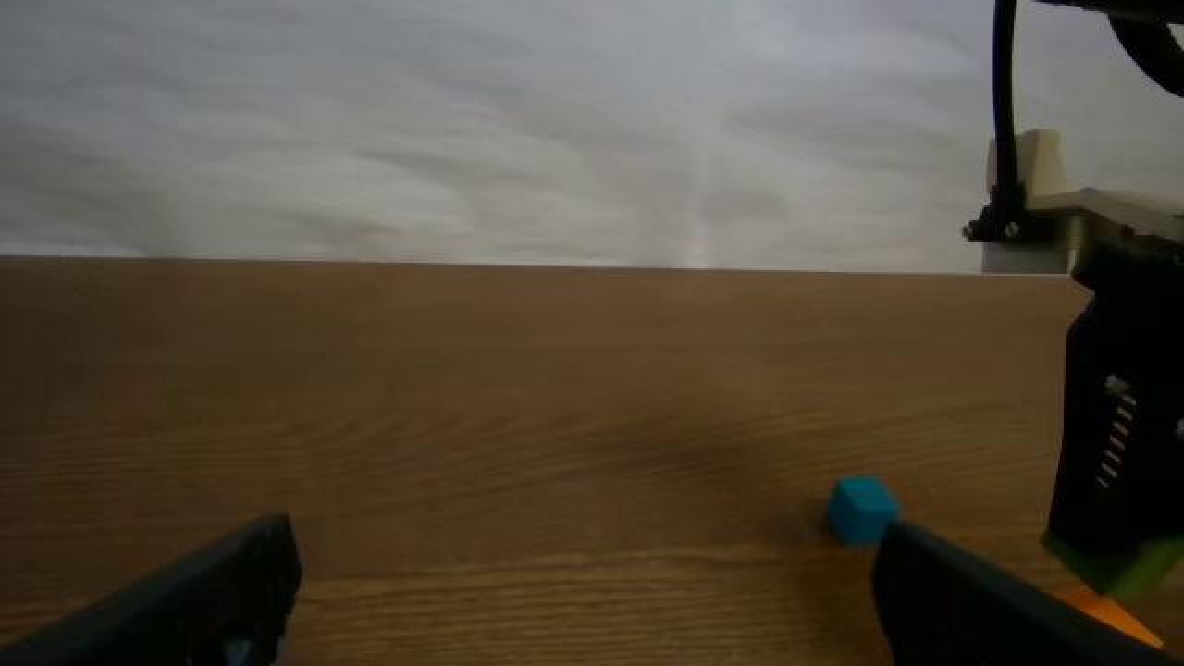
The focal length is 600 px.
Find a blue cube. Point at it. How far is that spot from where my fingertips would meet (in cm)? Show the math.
Where the fingertips would meet: at (580, 556), depth ~ 9.6 cm
Blue cube: at (864, 507), depth ~ 33.1 cm
Forward = object depth - fingertip depth = 33.1 - 9.6 = 23.5 cm
Right of the fingertips ~ 15.8 cm
Down from the fingertips ~ 6.0 cm
Distance = sqrt(forward**2 + right**2 + down**2) = sqrt(23.5**2 + 15.8**2 + 6.0**2) = 28.9 cm
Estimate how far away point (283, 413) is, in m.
0.394
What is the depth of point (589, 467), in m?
0.377
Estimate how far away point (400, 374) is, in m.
0.445
